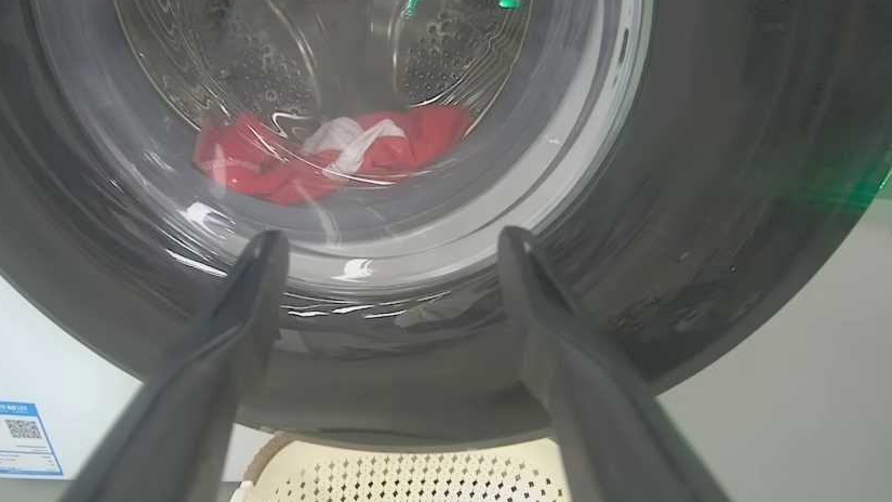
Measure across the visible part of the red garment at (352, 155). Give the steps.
True span ≈ 18.5 cm
Edges: (194, 161), (444, 152)
Apparent span = sqrt((444 - 194)^2 + (161 - 152)^2) = 250 px
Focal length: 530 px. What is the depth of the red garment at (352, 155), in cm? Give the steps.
Distance = focal length * true span / apparent span = 530 * 18.5 / 250 = 39.2 cm
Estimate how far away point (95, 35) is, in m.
0.319
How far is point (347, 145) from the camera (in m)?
0.417
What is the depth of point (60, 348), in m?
0.400
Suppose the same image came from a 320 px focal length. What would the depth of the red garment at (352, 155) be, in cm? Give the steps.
Distance = focal length * true span / apparent span = 320 * 18.5 / 250 = 23.7 cm
